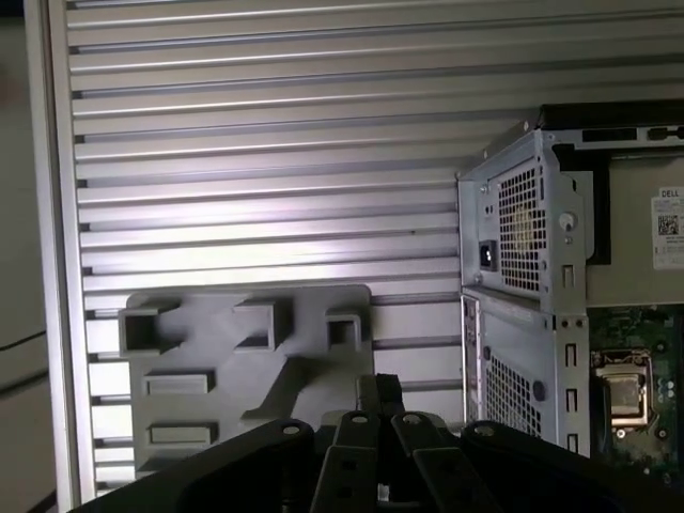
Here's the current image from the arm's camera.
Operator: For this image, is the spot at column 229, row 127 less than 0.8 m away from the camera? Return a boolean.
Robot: true
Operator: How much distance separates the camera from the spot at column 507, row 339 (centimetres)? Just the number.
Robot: 26.4
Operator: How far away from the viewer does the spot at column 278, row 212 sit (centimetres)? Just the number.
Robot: 37.6
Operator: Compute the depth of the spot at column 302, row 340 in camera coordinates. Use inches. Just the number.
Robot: 14.7
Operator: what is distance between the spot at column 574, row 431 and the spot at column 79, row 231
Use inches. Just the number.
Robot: 16.2
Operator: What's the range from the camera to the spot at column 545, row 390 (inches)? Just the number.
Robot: 8.4
